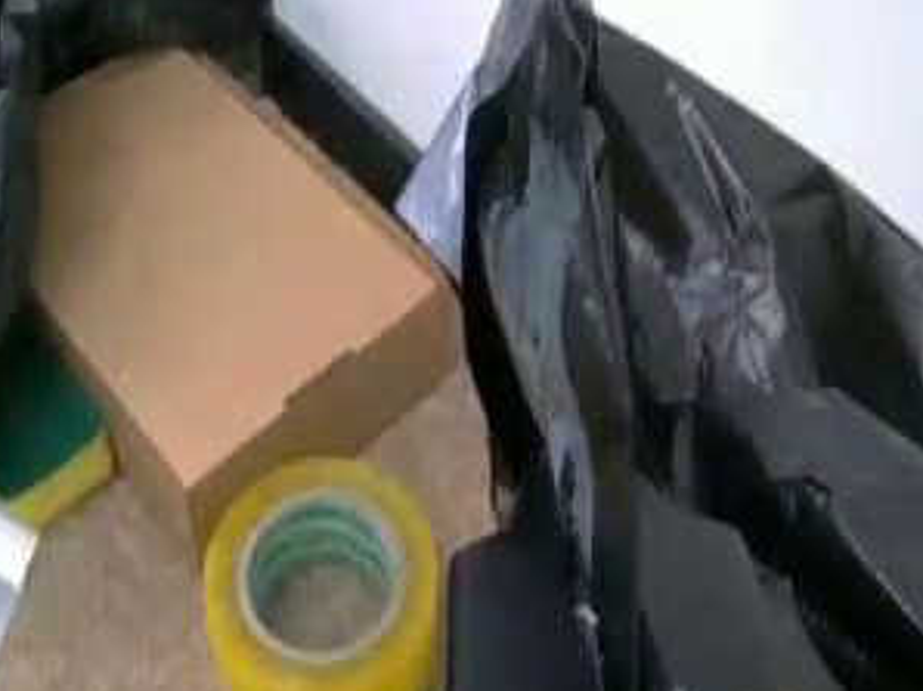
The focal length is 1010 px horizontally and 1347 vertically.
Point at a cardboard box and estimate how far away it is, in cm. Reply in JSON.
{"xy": [249, 317], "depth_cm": 57.7}
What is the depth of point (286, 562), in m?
0.546
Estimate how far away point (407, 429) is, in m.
0.628
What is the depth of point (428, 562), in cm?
52.5
